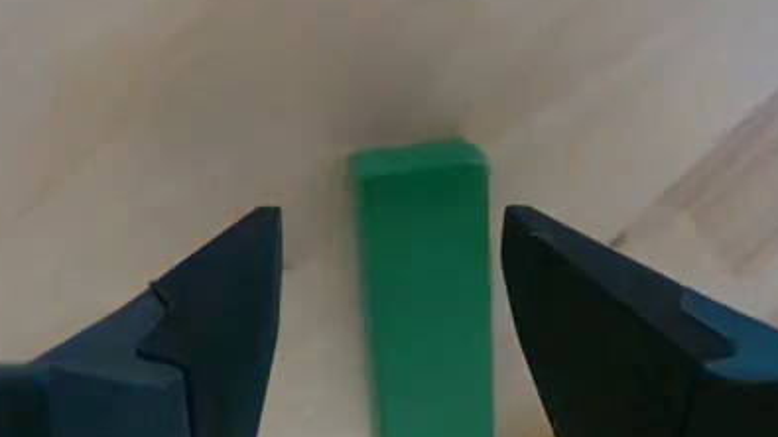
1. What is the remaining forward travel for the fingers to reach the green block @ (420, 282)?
0.013 m
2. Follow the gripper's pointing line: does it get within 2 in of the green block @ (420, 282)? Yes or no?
yes
